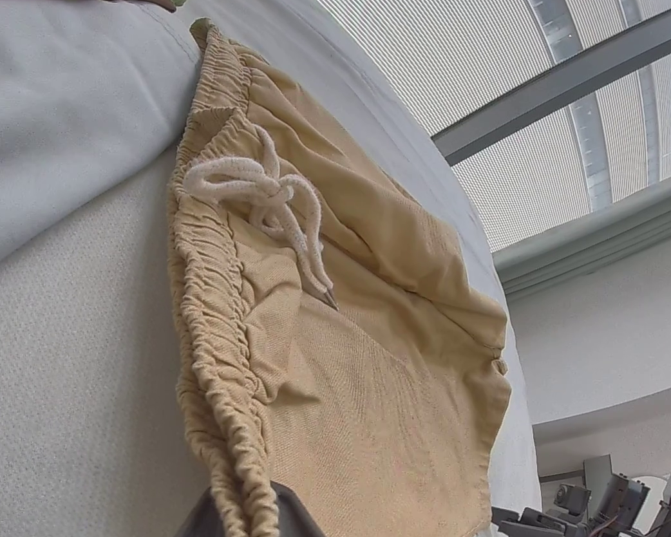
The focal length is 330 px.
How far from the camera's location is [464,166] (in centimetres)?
148.5

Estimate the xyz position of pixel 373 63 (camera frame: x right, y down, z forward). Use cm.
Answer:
(14.8, -65.8, 103.1)

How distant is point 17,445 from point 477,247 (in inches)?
43.27

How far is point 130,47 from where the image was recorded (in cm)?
12.0

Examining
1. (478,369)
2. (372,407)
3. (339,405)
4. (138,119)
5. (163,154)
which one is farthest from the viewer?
(478,369)

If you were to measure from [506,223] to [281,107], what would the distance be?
1.823m

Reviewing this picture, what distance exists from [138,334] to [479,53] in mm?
1529

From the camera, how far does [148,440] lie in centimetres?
9.1

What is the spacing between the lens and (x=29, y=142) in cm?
7.9

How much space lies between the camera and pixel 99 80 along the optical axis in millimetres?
104

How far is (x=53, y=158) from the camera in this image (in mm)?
88

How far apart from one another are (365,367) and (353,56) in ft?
2.512

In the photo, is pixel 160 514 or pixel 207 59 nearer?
pixel 160 514

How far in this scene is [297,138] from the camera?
16.7 cm

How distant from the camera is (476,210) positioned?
63.56 inches

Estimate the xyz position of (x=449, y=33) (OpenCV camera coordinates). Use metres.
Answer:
(0.457, -0.859, 1.132)

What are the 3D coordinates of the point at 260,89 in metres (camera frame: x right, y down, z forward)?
(-0.035, -0.097, 0.167)

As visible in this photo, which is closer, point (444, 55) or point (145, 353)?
point (145, 353)

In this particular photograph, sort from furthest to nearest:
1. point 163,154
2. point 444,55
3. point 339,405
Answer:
1. point 444,55
2. point 339,405
3. point 163,154

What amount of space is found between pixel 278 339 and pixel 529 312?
2.226m

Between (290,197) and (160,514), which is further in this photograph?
(290,197)

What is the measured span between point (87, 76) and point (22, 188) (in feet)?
0.181

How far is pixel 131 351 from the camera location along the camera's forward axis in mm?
101
